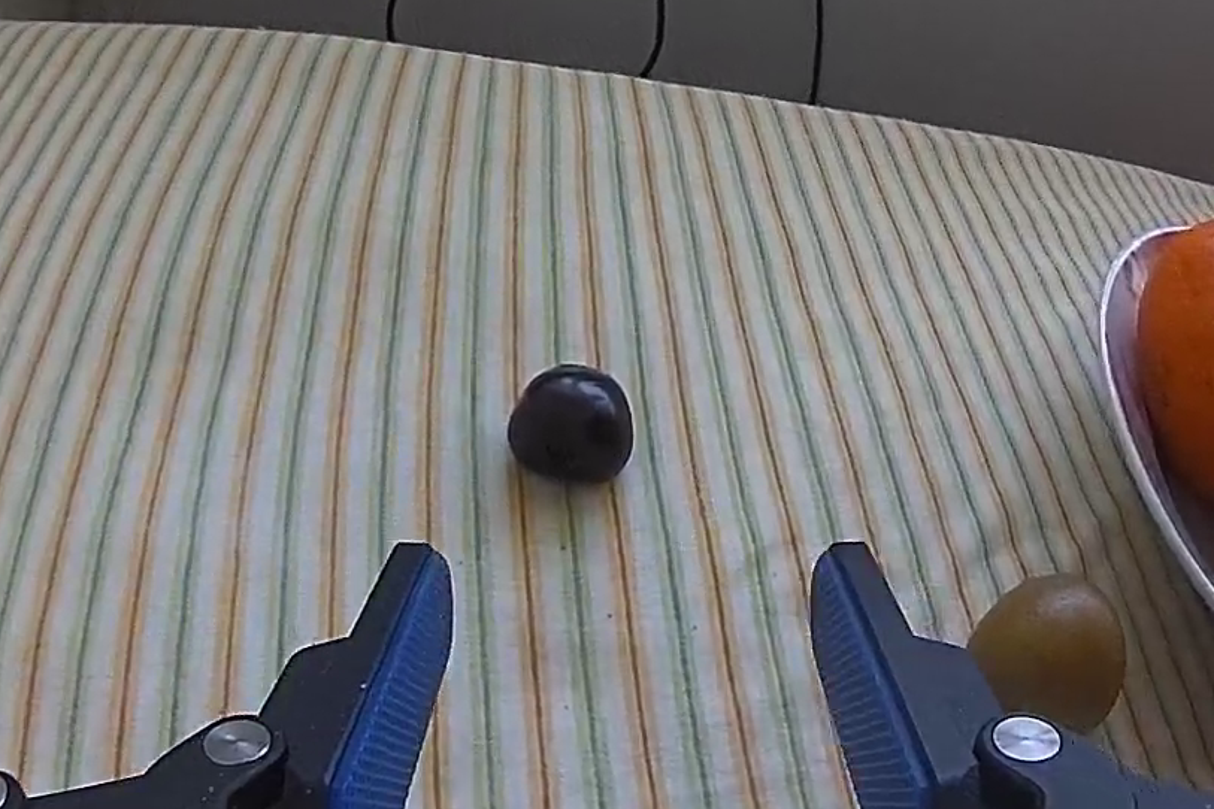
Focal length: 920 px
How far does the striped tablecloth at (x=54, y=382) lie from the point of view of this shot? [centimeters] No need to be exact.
It's about 17 cm away.
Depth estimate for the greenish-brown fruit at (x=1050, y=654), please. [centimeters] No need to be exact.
Around 15 cm.
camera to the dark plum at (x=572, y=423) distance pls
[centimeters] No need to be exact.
Roughly 17 cm.
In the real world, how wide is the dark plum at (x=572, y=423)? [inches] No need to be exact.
Around 1 in, I'd say.
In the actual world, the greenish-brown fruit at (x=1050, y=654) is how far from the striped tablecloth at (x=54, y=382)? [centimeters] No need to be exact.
About 21 cm, straight-line.
